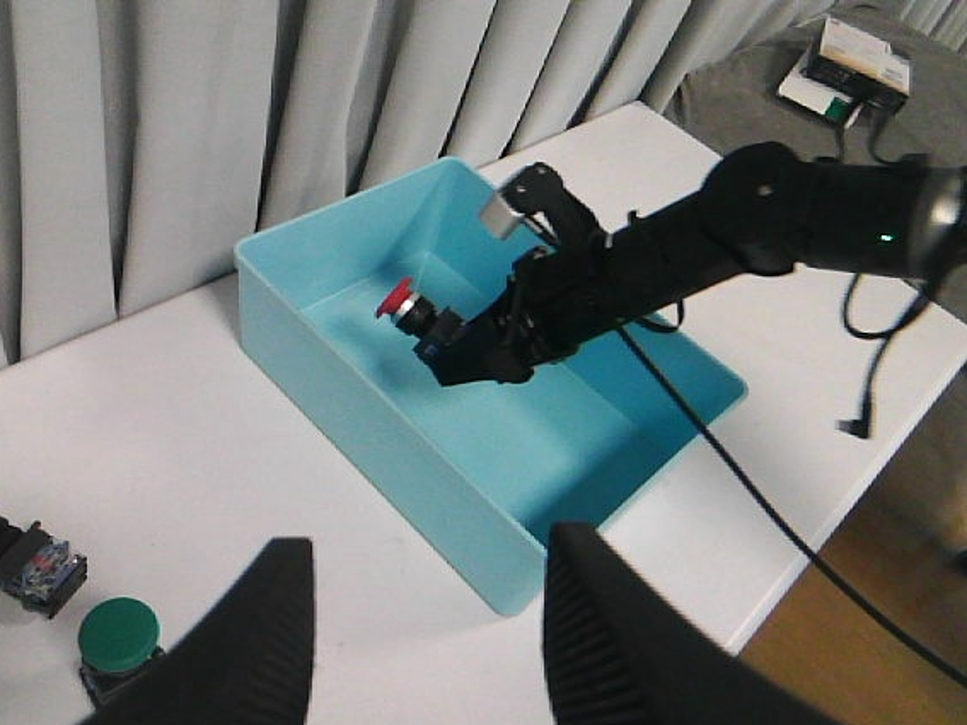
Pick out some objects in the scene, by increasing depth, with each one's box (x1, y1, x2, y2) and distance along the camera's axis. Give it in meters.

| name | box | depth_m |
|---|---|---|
| green push button switch | [78, 597, 160, 674] | 0.426 |
| blue open box | [235, 159, 745, 614] | 0.635 |

